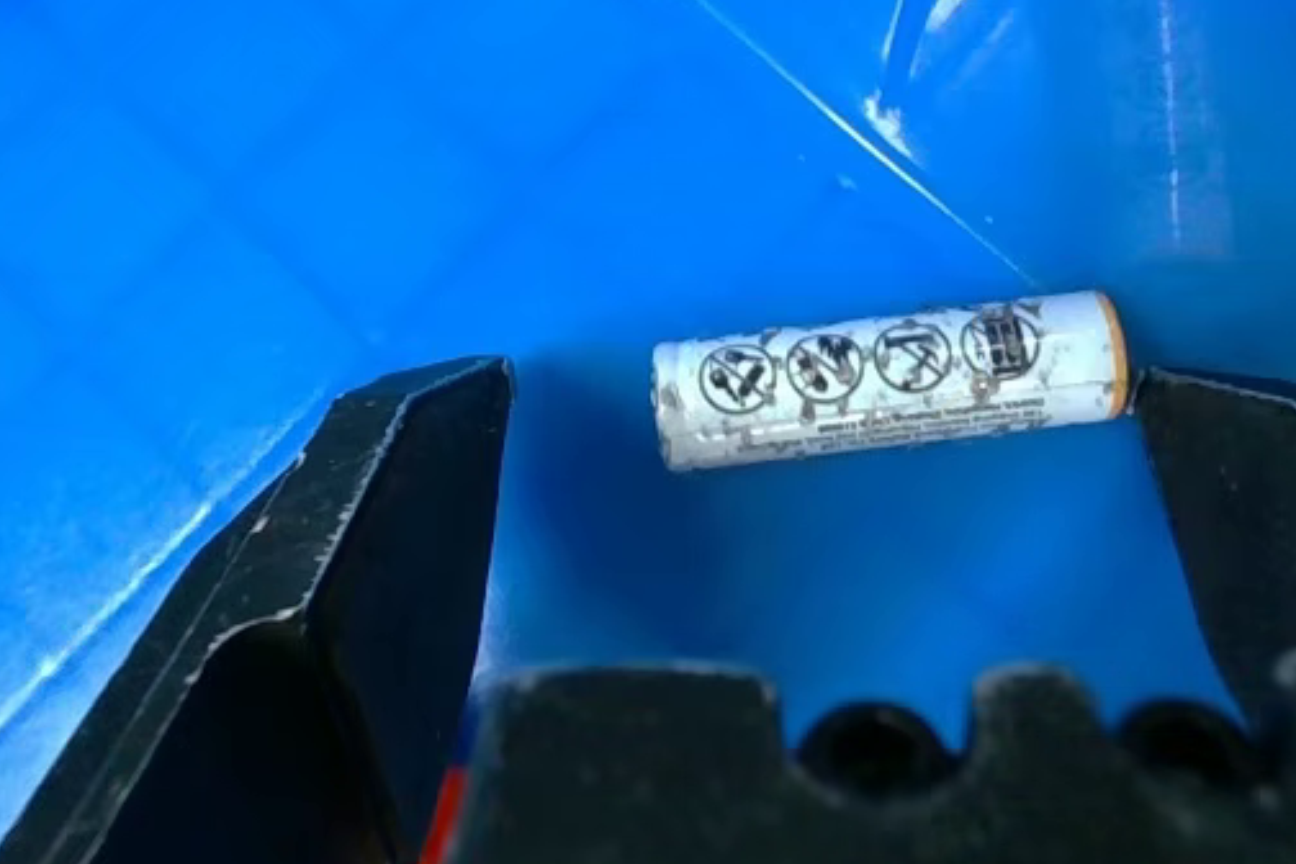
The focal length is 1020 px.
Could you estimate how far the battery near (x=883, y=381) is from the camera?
3.8 inches
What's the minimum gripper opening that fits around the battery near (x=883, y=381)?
0.5 inches
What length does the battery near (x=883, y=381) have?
1.8 inches
